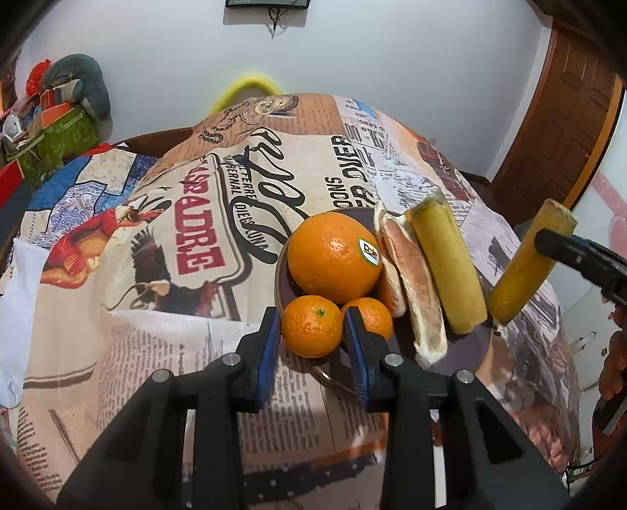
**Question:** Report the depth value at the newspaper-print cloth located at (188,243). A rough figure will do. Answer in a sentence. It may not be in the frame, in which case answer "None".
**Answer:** Seen from the camera, the newspaper-print cloth located at (188,243) lies at a depth of 7 in.

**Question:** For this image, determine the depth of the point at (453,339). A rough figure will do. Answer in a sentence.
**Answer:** Measured from the camera, the point at (453,339) is 6 in away.

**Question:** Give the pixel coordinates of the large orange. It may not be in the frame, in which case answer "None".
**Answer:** (333,257)

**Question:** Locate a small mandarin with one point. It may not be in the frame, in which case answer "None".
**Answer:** (372,314)

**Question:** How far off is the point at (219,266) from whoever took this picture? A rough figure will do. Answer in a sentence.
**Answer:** In camera coordinates, the point at (219,266) has a depth of 7 in.

